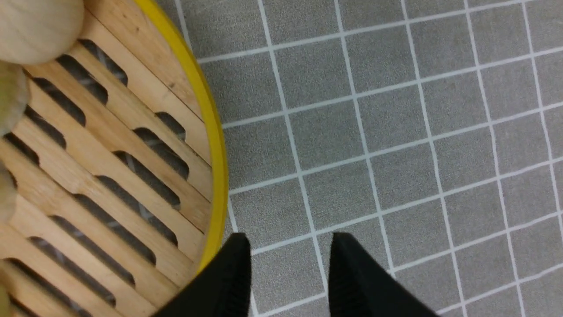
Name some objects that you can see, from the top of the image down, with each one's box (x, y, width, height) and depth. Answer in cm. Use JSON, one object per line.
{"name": "round bamboo tray", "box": [0, 0, 228, 317], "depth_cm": 19.8}
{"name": "beige round food", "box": [0, 0, 84, 64], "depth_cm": 15.9}
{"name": "beige round food", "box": [0, 61, 29, 76], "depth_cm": 18.0}
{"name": "beige round food", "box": [0, 161, 16, 62], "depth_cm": 18.3}

